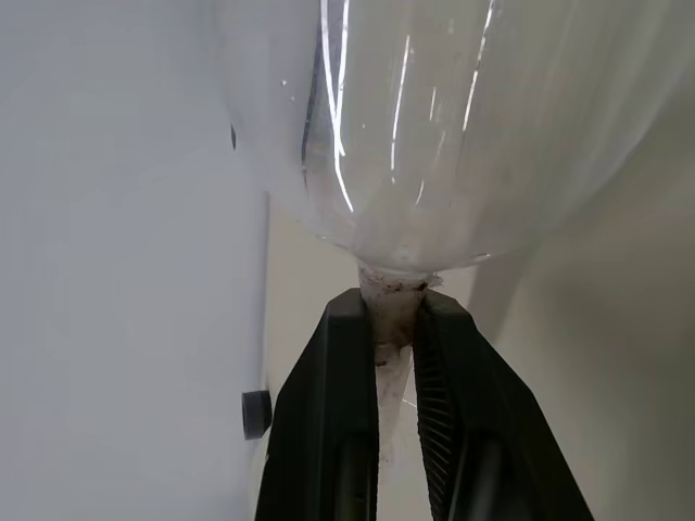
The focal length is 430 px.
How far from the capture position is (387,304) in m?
0.08

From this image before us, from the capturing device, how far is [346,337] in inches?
2.88

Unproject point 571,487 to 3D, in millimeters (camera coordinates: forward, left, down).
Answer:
(59, -31, 31)

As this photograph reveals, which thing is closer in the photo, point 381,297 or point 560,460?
point 560,460

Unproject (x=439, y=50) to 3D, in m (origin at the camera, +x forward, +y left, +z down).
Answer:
(0.065, -0.015, -0.033)

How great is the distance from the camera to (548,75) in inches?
2.84

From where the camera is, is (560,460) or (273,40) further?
(273,40)

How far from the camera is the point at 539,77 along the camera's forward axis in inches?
2.82

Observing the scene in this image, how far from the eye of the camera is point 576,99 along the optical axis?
0.08 meters

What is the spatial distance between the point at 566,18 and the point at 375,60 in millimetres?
33

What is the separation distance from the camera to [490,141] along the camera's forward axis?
0.241 feet

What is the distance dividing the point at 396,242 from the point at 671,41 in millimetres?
67

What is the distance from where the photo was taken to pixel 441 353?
71mm

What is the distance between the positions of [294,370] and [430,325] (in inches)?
1.03

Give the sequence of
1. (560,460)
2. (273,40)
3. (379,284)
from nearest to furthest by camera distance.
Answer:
(560,460), (379,284), (273,40)

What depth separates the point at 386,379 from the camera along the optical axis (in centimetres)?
9.3

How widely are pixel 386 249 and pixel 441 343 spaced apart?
1.9 cm
